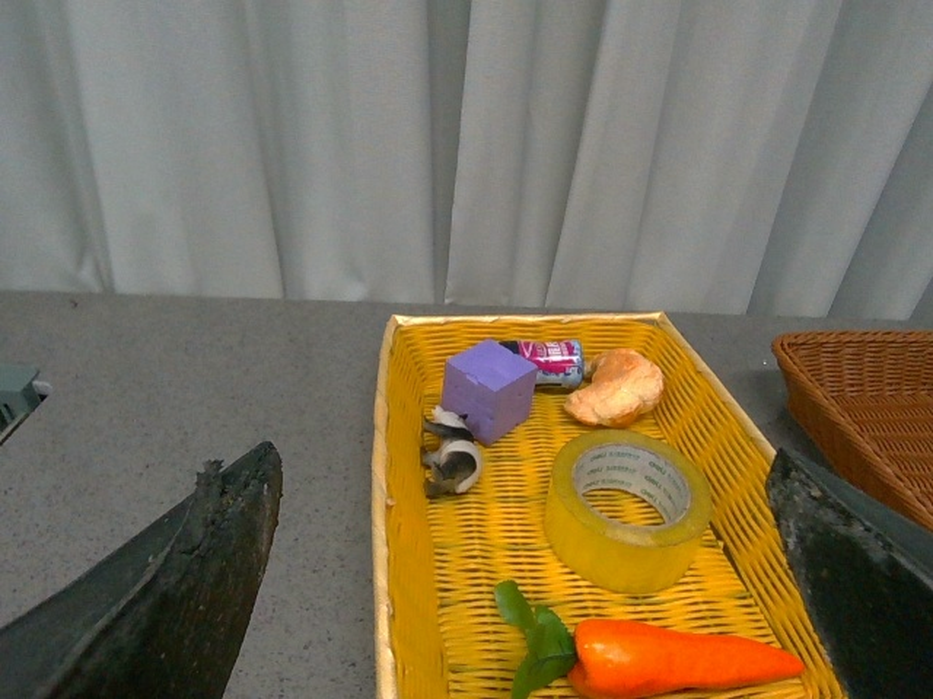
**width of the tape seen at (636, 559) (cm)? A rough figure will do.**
10

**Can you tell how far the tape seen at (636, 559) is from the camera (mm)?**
367

